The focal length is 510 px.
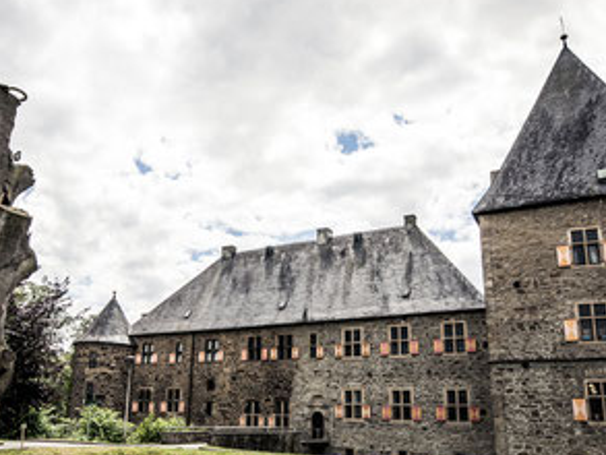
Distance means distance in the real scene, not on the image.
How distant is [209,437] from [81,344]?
1258cm

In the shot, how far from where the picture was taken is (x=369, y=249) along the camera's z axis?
1029 inches

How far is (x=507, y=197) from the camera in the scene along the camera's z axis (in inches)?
777

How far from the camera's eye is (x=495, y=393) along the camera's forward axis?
690 inches

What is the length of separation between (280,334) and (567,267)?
12.4 m

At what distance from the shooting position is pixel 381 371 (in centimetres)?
2180

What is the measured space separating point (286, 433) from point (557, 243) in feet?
38.5

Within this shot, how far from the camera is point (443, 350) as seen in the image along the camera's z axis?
21012mm

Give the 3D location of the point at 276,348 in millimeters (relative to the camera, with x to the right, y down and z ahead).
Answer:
(-1371, 5910, 24218)

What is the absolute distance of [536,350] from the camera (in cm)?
1754

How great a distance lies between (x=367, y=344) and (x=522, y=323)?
669 centimetres

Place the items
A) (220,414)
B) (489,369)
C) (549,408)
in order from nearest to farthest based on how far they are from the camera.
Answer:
1. (549,408)
2. (489,369)
3. (220,414)

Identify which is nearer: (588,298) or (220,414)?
(588,298)

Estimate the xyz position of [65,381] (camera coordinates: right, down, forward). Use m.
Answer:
(-16.32, 10.58, 32.69)

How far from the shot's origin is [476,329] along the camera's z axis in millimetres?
20835

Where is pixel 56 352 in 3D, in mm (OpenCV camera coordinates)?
(-10537, 5367, 20496)

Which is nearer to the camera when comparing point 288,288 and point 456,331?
point 456,331

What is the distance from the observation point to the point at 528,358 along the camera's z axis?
17513 millimetres

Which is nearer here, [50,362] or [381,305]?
[50,362]

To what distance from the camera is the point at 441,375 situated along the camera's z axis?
67.9 feet

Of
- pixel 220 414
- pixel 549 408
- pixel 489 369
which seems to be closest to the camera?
pixel 549 408

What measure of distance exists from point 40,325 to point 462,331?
16.7 metres

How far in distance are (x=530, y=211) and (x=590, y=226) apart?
1858mm
